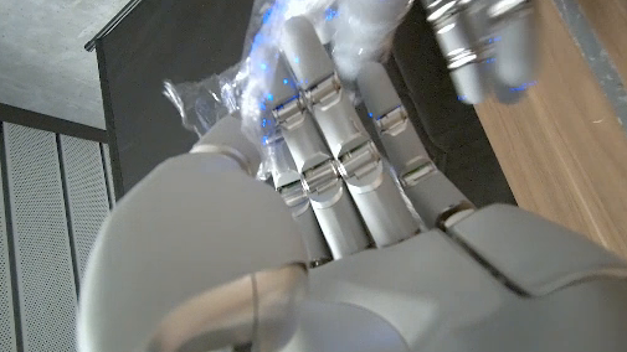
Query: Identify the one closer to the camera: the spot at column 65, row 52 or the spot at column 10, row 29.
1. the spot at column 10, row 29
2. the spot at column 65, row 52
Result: 1.
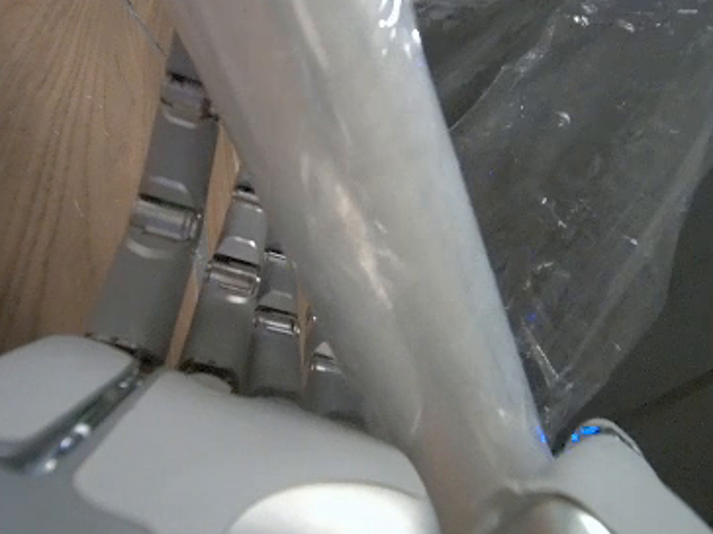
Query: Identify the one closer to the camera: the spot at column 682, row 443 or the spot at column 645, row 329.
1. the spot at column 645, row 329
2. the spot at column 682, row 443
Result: 2.
